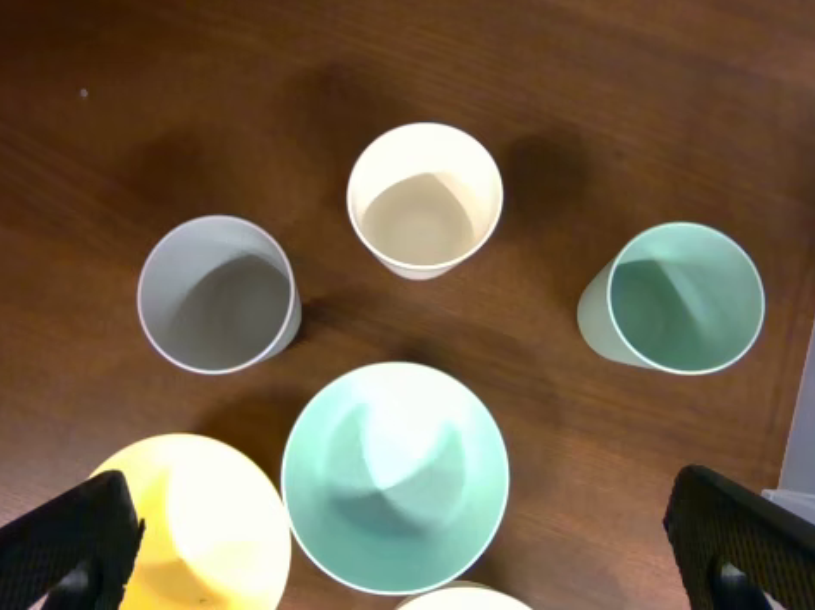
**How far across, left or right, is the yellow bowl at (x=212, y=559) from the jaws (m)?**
Looks like 0.116 m to the left.

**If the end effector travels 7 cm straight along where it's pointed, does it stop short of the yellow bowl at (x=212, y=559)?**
yep

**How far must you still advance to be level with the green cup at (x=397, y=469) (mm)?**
189 mm from the fingertips.

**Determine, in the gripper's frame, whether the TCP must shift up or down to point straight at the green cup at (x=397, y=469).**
Move down.

